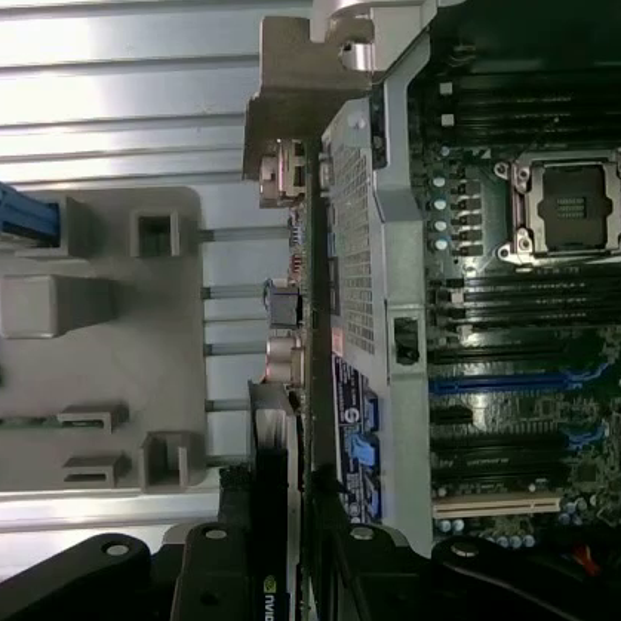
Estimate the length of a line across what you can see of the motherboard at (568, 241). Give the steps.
Real size ≈ 30.5 cm
Edges: (568, 73), (568, 526)
Apparent size = 526 - 73 = 453 px
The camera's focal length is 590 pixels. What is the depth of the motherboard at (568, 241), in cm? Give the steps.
Distance from the camera = focal length · real size / apparent size = 590 · 30.5 / 453 = 39.7 cm
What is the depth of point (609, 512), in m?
0.400
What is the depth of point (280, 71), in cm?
13.0
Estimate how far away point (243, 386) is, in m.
0.413
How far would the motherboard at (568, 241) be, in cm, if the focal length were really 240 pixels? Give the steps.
Distance from the camera = focal length · real size / apparent size = 240 · 30.5 / 453 = 16.2 cm
